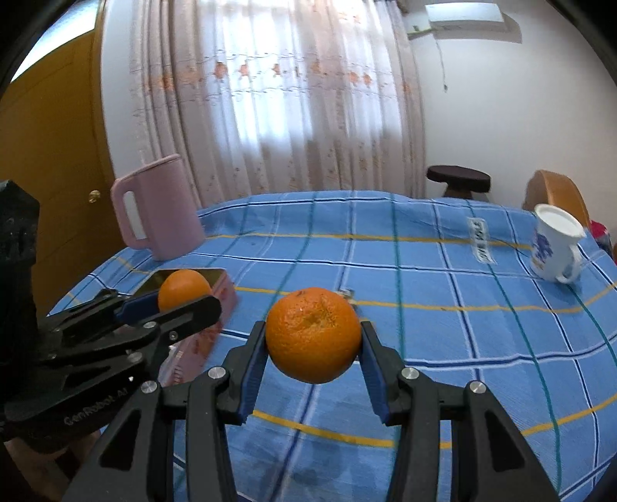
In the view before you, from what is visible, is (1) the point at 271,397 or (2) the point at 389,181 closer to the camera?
(1) the point at 271,397

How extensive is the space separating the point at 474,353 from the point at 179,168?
57.9 centimetres

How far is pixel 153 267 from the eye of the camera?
0.44 metres

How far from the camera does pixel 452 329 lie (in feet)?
0.70

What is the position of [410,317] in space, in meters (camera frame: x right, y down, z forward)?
(0.110, 0.057, 0.242)

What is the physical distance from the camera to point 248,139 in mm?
1076

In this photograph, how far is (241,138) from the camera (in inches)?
40.91

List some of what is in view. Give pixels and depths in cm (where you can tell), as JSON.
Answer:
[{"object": "blue plaid cloth", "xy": [386, 239], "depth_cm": 38.8}, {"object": "yellow-brown wooden door", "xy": [50, 154]}]

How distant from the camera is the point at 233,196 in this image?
113.5cm

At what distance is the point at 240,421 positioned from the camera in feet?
0.20

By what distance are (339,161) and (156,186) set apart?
1.31 metres

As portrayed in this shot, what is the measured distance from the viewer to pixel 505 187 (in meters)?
1.64

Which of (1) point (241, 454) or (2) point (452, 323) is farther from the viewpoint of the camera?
(2) point (452, 323)

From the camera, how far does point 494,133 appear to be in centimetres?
147.3

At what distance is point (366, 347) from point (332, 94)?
1.60 meters

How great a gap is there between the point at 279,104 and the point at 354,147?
2.124 feet

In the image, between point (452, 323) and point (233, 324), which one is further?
point (233, 324)

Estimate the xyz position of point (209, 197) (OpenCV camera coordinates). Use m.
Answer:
(-0.496, -0.333, 1.055)
